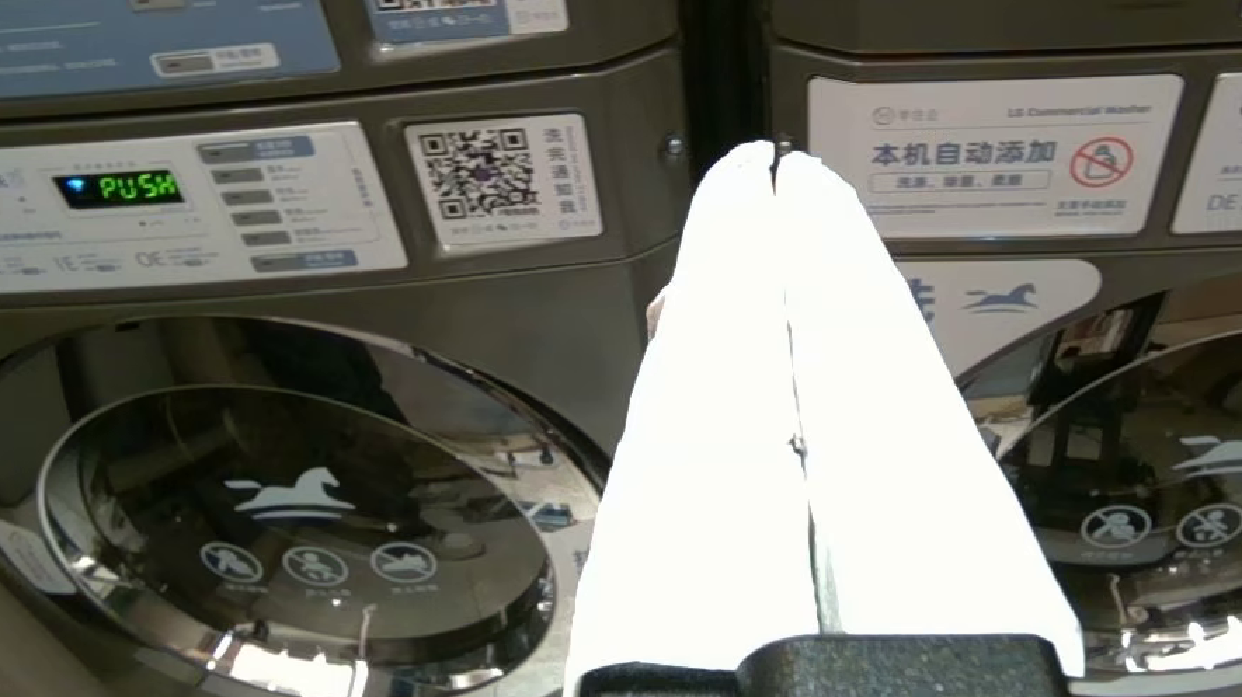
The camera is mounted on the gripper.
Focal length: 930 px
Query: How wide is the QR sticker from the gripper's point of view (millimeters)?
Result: 104 millimeters
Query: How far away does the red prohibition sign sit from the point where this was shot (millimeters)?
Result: 521 millimeters
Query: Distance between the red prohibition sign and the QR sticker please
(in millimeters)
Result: 353 millimeters
